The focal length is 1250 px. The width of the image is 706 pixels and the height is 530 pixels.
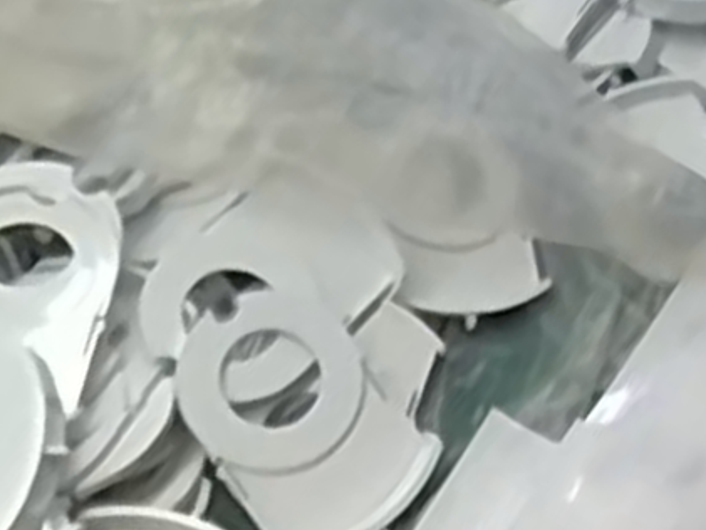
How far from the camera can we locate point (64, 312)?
368mm

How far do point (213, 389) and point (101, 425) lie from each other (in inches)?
1.27

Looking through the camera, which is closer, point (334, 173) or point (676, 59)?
point (334, 173)

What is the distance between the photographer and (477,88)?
0.409 meters

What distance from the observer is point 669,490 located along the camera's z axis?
14.43 inches

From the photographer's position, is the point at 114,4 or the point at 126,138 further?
the point at 114,4

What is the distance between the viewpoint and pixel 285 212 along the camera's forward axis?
0.398 m

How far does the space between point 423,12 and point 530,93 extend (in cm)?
4.8

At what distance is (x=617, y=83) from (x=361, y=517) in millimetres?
186

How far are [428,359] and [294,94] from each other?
93 millimetres

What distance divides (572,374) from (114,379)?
13.9cm

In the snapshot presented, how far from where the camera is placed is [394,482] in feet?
1.227

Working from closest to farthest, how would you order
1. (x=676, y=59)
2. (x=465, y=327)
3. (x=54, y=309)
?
1. (x=54, y=309)
2. (x=465, y=327)
3. (x=676, y=59)

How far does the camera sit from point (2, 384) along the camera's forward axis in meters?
0.354

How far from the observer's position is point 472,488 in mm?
377

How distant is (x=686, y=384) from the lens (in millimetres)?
386

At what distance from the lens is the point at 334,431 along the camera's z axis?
0.378m

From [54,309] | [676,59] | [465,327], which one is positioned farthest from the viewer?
[676,59]

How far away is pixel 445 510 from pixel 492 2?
0.198m

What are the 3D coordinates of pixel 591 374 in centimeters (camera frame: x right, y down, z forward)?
(7.6, 3.5, 39.4)

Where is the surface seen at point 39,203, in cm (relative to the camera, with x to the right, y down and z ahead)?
(-9.2, -1.8, 39.1)

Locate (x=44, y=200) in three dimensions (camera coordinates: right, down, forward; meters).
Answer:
(-0.091, -0.020, 0.392)
